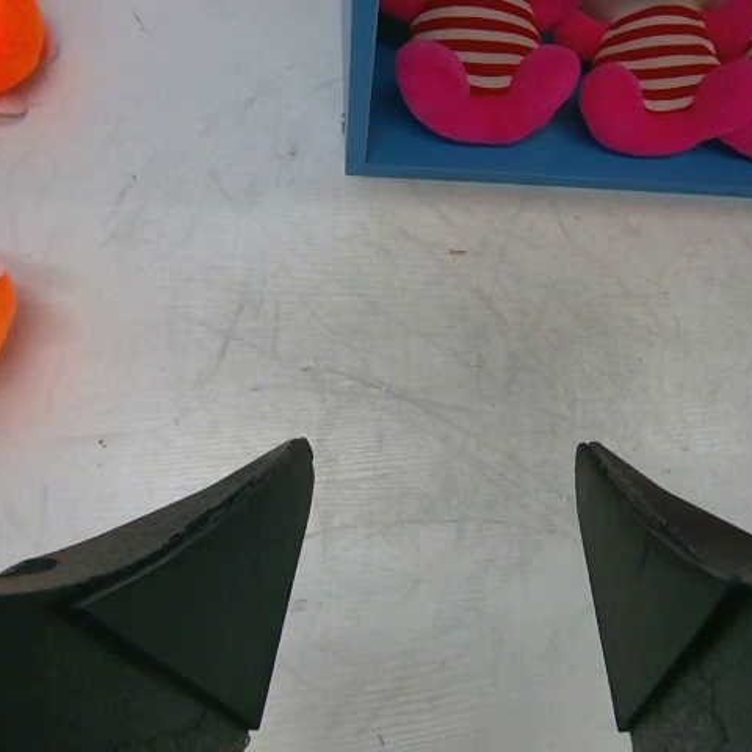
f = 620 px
Q: Cutting a strip off one side of this photo to lose the plush toy at (478, 74) but keep the peach-headed toy at (11, 43), which side should I cut, left or right?
A: right
Q: Suppose wrapping paper unrolled sideways across the frame reached the plush toy at (478, 74) first and the peach-headed toy at (11, 43) second. Which edge, left or right, did it start at?
A: right
